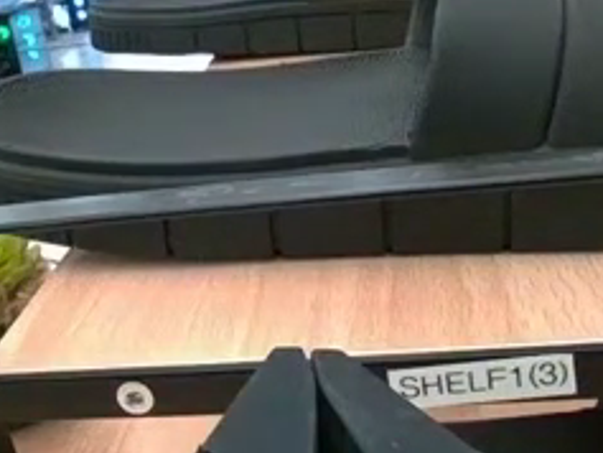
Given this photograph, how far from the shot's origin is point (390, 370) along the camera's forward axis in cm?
15.6

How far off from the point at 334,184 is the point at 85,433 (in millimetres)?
266

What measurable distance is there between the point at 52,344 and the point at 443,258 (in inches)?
3.37

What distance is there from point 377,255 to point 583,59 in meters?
0.059

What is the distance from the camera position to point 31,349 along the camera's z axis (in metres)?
0.163

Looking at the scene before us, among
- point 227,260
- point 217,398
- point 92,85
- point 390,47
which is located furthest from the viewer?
point 390,47

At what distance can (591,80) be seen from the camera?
172mm

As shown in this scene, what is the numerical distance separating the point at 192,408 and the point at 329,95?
9.5 centimetres

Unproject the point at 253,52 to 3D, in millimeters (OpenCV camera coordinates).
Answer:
(-24, -83, 396)

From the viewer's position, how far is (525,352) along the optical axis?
0.155 metres

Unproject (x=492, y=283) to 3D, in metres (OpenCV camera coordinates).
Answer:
(0.039, 0.012, 0.174)

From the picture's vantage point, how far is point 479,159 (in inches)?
7.05

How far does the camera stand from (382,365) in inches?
6.15

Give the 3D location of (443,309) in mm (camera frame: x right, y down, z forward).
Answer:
(28, 17, 168)

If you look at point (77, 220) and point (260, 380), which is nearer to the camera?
point (260, 380)

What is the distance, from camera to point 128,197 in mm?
185

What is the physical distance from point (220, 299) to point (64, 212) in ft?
0.133

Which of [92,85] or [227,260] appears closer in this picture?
[227,260]

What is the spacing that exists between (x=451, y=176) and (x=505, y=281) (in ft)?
0.079

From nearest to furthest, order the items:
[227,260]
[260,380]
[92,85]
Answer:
[260,380], [227,260], [92,85]

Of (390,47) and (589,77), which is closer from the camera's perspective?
(589,77)

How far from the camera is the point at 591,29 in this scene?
0.174m

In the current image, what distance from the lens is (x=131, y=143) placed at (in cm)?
20.1
